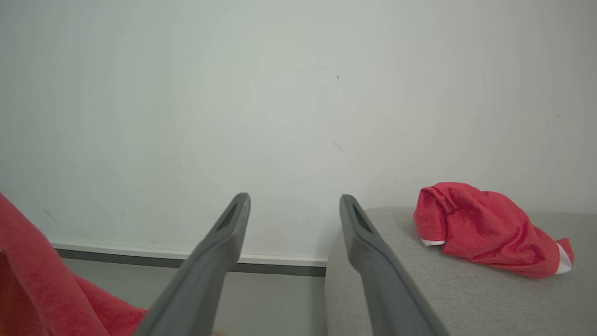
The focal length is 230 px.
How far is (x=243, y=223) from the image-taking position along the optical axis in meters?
0.095

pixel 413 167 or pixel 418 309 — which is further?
pixel 413 167

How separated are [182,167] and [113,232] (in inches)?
14.35

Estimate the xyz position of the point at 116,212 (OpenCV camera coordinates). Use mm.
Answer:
(-557, 81, 692)

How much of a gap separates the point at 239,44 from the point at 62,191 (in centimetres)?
70.4

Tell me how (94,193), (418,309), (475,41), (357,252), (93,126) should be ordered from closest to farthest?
(418,309), (357,252), (475,41), (93,126), (94,193)

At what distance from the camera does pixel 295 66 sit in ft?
1.667

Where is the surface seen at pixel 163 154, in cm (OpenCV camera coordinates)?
(-35.6, -8.6, 60.7)

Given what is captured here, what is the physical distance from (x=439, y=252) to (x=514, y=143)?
0.455 meters

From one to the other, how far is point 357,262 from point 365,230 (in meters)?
0.012

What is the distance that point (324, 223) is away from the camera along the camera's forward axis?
0.679 m

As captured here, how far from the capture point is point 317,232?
69.3cm

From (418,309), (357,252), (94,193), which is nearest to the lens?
(418,309)

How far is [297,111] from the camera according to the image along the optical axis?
1.797 feet

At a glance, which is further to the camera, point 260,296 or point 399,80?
point 260,296

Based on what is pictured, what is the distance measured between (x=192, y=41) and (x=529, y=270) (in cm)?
71.5

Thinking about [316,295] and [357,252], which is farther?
[316,295]

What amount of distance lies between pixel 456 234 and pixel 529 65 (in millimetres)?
488

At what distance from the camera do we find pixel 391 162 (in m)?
0.590

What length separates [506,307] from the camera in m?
0.245

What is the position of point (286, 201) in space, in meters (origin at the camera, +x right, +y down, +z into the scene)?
(-0.028, 0.042, 0.653)

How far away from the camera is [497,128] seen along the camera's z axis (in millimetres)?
538

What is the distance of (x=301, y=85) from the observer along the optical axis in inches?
20.62
